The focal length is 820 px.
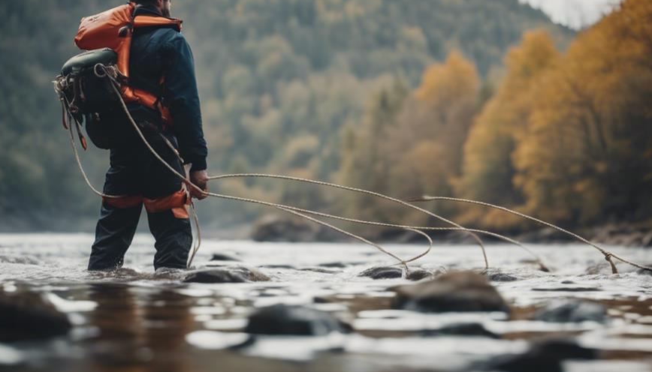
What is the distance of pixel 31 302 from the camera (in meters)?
3.33

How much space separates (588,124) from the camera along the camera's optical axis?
101ft

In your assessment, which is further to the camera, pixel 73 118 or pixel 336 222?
pixel 336 222

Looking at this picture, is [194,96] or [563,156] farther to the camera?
[563,156]

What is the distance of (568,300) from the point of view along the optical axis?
16.0ft

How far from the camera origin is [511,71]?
37686 millimetres

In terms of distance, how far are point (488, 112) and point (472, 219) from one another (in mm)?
5134

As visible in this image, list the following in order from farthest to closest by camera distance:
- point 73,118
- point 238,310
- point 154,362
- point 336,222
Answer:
point 336,222, point 73,118, point 238,310, point 154,362

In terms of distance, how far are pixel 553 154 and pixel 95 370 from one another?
3019 centimetres

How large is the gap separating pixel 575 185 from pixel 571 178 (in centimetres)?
55

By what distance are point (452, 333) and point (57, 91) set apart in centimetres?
405

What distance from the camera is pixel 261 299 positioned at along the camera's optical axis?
4.90m

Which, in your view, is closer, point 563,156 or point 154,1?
point 154,1

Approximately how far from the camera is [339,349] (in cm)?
314

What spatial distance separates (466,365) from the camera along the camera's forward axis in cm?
282

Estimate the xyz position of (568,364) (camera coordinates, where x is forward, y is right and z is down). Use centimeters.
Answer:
(284, 85, 62)

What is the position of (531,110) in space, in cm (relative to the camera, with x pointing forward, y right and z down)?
(3629, 912, -335)

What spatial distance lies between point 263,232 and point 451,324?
42.2 metres

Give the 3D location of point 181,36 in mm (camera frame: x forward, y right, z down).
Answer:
(6332, -1121, -1161)

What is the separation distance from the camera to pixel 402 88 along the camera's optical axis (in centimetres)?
5504

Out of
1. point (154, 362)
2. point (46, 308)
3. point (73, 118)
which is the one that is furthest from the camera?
point (73, 118)

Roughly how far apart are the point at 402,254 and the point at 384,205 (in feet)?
92.7

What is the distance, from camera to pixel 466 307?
4.22 m
